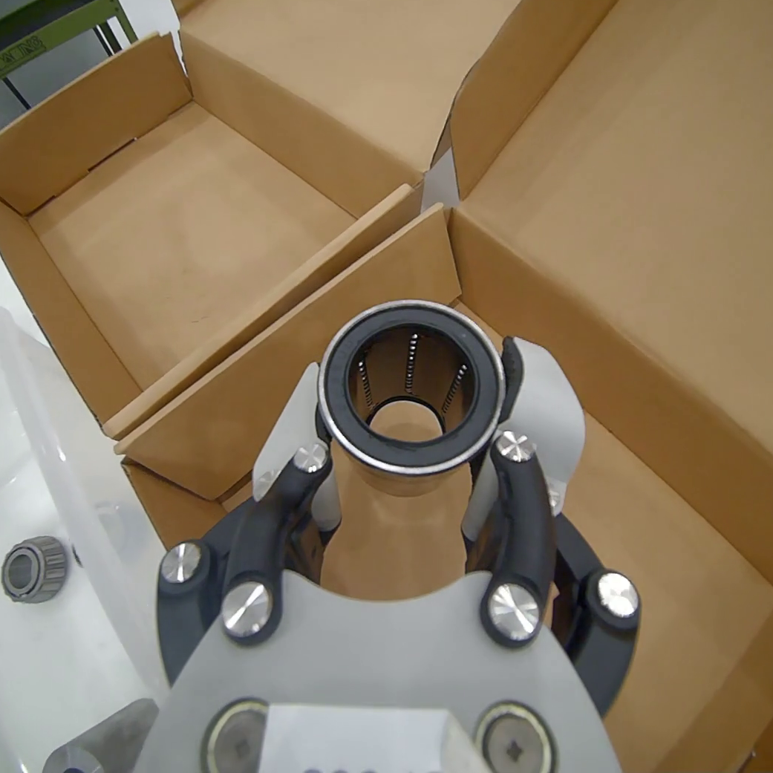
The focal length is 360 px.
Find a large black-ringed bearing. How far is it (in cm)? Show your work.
Location: (453, 336)
Edge pixels: (318, 388), (503, 388)
Size in pixels = 503 - 318 = 185 px
Actual size ≈ 5.1 cm
Distance from the camera = focal length · actual size / size in pixels = 360 · 5.1 / 185 = 9.9 cm
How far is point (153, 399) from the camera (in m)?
0.16
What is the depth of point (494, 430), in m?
0.09
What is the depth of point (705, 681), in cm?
15.4
